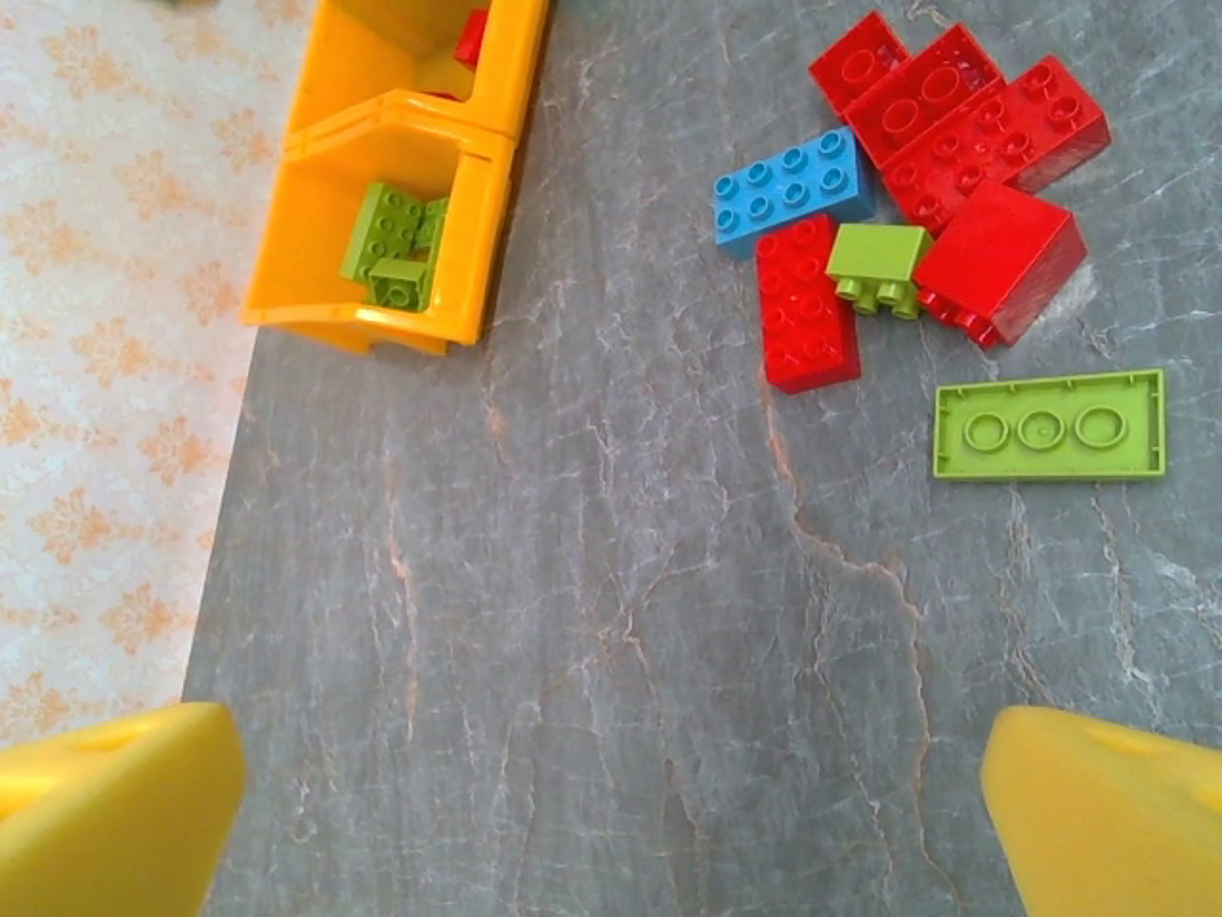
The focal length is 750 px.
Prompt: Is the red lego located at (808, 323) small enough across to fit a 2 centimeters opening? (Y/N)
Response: N

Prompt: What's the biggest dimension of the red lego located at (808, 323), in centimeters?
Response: Probably 6 centimeters.

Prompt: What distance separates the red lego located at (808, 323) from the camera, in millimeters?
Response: That's 288 millimeters.

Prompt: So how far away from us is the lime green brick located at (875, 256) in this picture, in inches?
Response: 10 inches from the camera.

